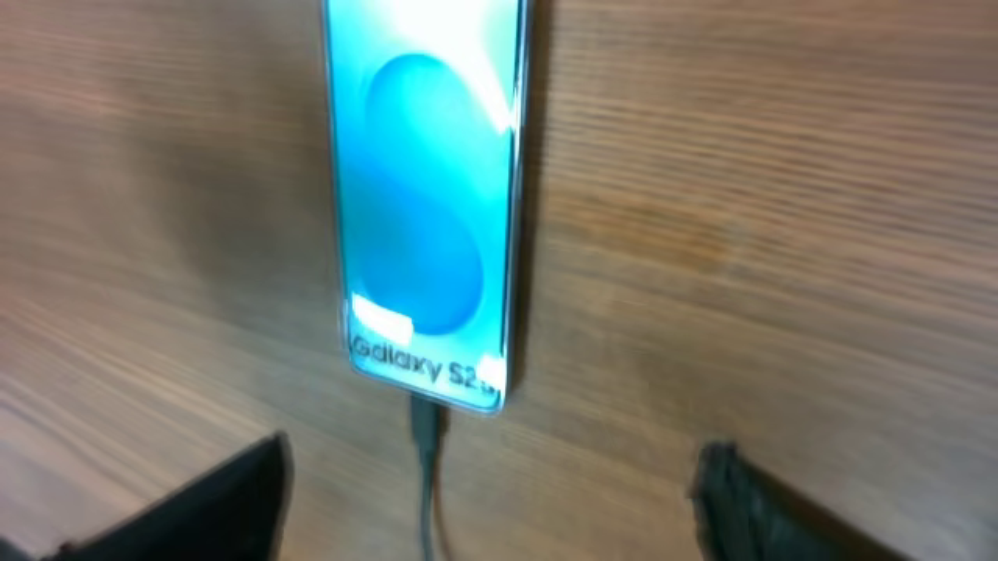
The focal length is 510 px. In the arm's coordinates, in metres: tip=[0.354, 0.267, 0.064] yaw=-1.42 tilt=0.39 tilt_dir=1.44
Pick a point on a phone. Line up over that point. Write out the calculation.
Phone: pixel (428, 59)
Spot straight below the gripper: (585, 313)
Gap right in the picture ≈ -0.050 m
Gap up in the picture ≈ 0.077 m
Picture right, in the arm's axes = (cos(yaw), sin(yaw)) = (cos(-1.42), sin(-1.42)) = (0.150, -0.989)
Picture up, in the arm's axes = (-sin(yaw), cos(yaw)) = (0.989, 0.150)
Move = gap right × picture right + gap up × picture up = -0.050 × (0.150, -0.989) + 0.077 × (0.989, 0.150) = (0.069, 0.061) m
Goal = tip + move = (0.354, 0.267) + (0.069, 0.061) = (0.423, 0.328) m
Distance to move = √(0.069² + 0.061²) = 0.092 m
Lined up already (within 0.02 m)? 0.092 ≥ 0.02, so no
